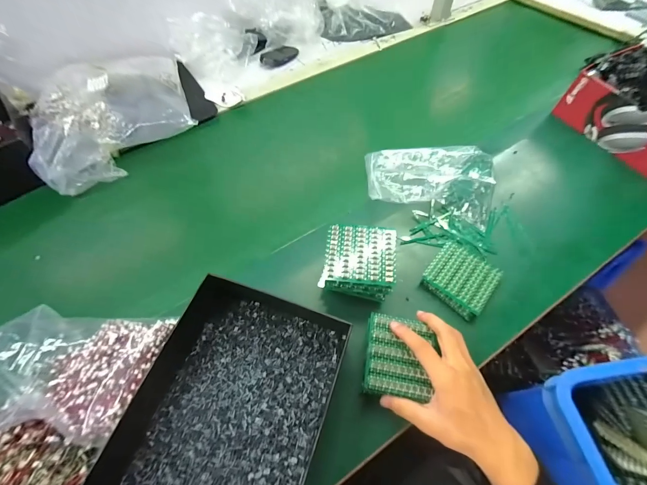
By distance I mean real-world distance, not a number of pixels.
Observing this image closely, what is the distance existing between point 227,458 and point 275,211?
1.800ft

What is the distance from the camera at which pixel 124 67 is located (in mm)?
637

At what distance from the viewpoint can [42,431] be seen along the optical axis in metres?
0.34

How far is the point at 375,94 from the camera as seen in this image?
88.9cm

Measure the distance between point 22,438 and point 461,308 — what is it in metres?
0.56

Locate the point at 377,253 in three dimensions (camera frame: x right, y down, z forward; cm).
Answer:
(7.0, 1.4, 37.1)

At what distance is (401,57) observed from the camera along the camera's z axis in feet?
2.82

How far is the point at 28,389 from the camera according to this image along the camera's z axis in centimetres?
31.7

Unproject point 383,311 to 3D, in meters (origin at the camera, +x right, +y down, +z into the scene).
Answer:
(0.087, 0.100, 0.416)

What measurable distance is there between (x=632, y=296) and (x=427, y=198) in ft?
4.34

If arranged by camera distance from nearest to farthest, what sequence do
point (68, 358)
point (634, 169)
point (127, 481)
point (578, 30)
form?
point (127, 481) < point (68, 358) < point (634, 169) < point (578, 30)

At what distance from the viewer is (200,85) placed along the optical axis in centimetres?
77.3

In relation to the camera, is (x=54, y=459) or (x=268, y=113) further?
(x=268, y=113)

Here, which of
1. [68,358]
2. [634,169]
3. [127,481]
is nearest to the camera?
[127,481]

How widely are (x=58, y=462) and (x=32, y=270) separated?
488 millimetres

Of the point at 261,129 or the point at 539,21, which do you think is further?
the point at 539,21

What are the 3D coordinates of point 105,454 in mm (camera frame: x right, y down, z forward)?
(-197, 193, 261)

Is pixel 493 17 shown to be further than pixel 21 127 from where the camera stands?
Yes

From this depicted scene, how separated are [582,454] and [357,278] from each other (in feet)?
1.20

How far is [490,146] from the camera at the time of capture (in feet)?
2.94

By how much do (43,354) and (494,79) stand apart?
46.57 inches

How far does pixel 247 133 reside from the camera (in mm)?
686

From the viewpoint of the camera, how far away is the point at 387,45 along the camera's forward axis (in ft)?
2.68
